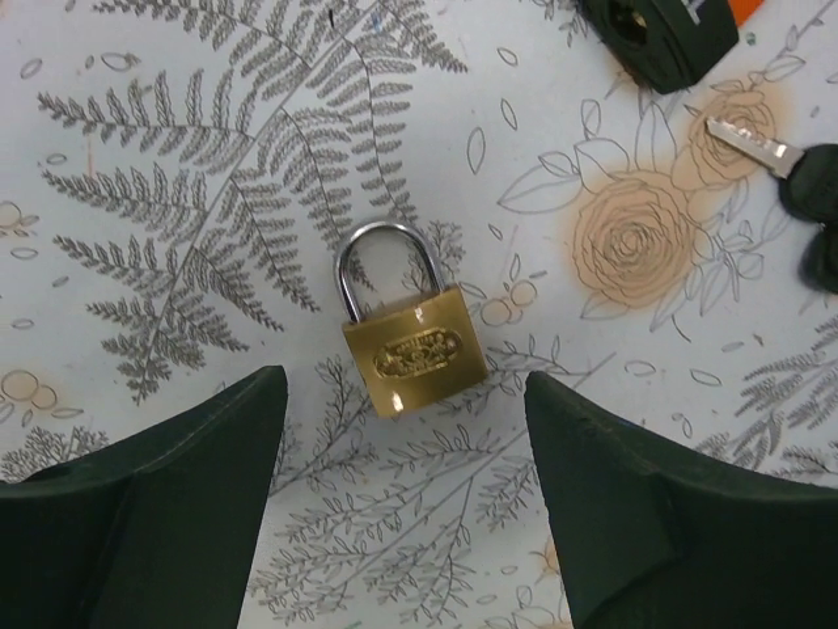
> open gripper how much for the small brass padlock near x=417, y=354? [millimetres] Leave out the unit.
35
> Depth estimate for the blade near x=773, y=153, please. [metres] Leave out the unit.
0.153
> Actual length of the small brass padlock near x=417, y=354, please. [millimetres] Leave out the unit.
57
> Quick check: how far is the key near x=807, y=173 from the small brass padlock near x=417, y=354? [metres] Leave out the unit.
0.129
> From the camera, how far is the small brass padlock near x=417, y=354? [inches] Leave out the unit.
6.0
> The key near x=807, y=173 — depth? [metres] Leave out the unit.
0.152
